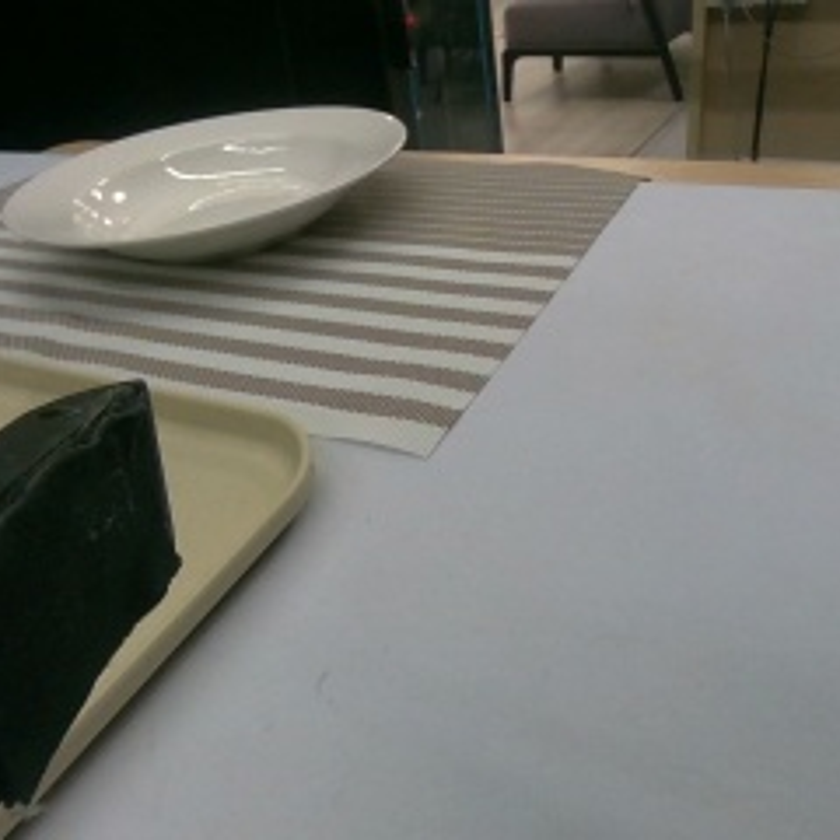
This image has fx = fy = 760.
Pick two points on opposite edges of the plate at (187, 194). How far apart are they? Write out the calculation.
Actual span ≈ 19.5 cm
Edges: (10, 228), (401, 150)
Apparent span = √((401 − 10)² + (228 − 150)²) = 399 px
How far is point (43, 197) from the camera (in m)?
0.406
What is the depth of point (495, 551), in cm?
20.5
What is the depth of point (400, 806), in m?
0.151
